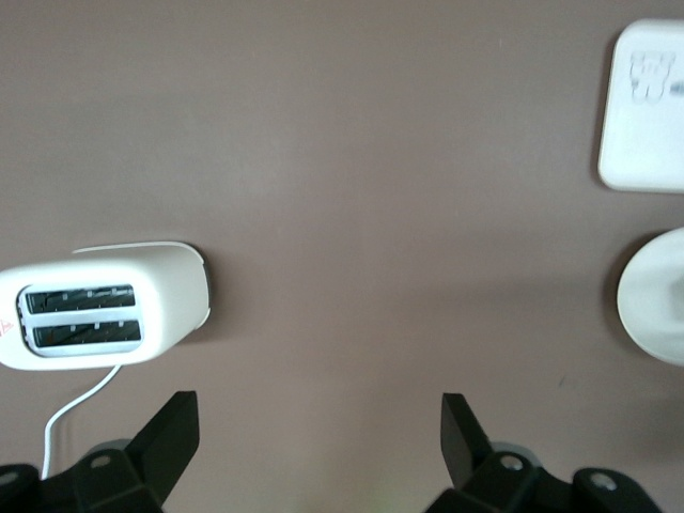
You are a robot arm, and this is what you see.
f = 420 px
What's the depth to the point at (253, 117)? 599 millimeters
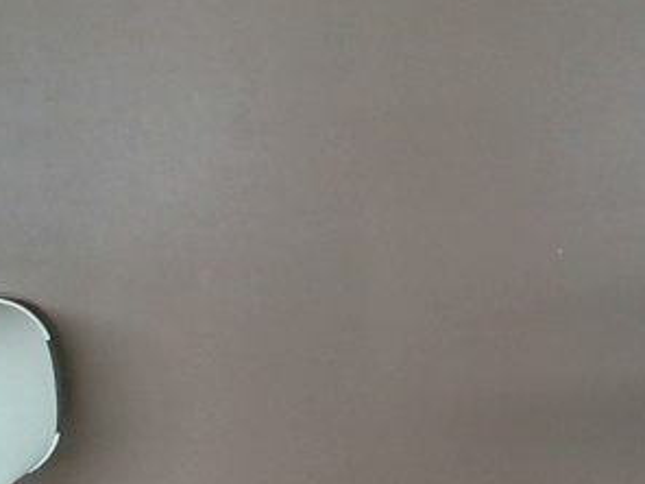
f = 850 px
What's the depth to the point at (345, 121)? 625 millimeters
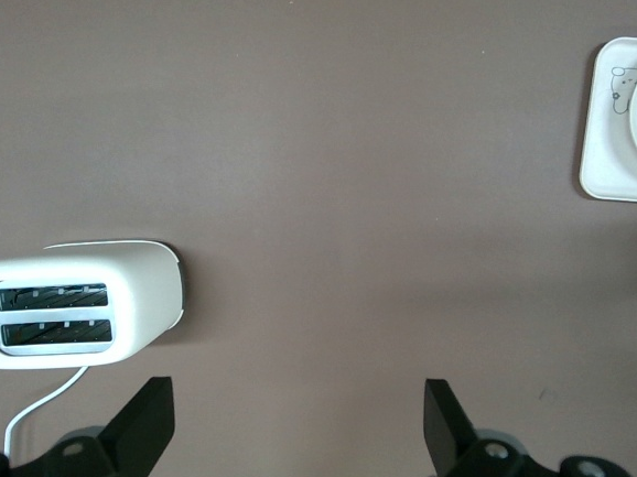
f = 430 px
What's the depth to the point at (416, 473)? 653 millimeters
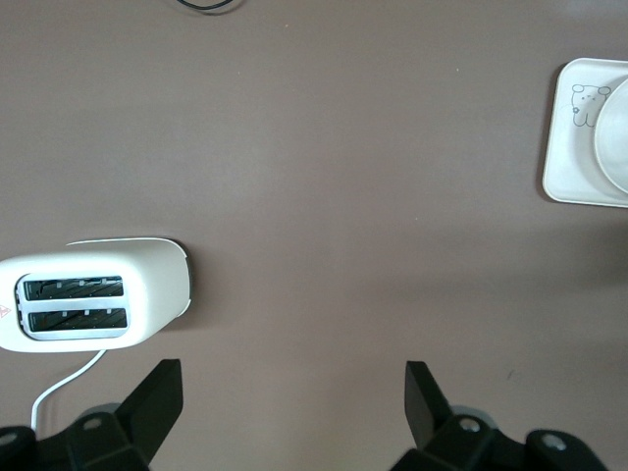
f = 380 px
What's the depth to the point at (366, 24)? 598 millimeters
